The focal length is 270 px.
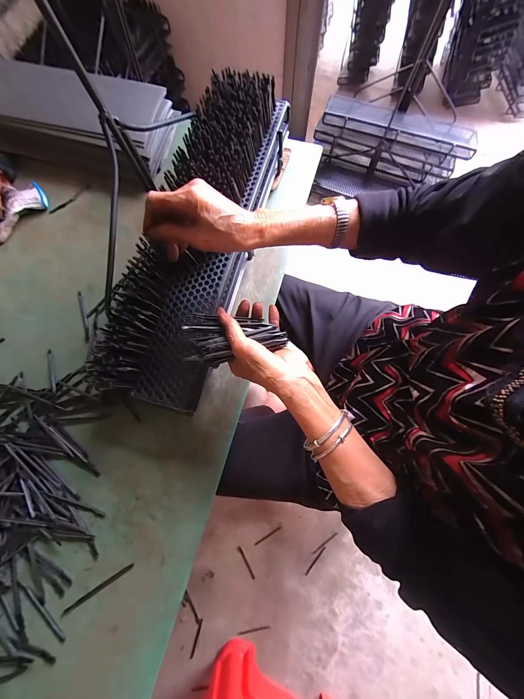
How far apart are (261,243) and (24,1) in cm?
132.9

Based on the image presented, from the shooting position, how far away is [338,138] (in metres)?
1.21

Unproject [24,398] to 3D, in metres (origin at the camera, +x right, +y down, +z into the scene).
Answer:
(-0.398, 0.082, 0.448)

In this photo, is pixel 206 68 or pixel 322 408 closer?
pixel 322 408

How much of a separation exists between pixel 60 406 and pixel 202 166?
45.2cm

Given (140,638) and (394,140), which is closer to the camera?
(140,638)

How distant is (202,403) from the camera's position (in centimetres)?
44.7

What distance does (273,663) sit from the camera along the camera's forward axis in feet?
2.61

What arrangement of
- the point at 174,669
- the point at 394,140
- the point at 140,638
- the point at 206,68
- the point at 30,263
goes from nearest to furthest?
the point at 140,638, the point at 30,263, the point at 174,669, the point at 394,140, the point at 206,68

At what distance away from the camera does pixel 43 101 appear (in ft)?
1.90

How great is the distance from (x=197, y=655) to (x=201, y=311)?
1055mm

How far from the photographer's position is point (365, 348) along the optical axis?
0.44m

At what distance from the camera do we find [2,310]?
49.0 cm

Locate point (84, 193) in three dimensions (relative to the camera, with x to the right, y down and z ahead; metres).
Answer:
(-0.373, -0.329, 0.564)

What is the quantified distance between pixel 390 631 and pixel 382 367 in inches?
38.35

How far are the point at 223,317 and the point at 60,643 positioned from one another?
482mm

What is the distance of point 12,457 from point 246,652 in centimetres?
87.7

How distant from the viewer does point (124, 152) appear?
0.36 metres

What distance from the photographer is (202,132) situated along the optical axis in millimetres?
442

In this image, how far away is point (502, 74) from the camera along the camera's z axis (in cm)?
142.9

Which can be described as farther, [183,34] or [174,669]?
[183,34]

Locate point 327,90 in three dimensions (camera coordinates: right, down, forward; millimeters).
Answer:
(435, -1715, 1773)

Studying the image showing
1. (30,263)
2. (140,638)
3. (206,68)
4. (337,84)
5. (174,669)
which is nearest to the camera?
(140,638)
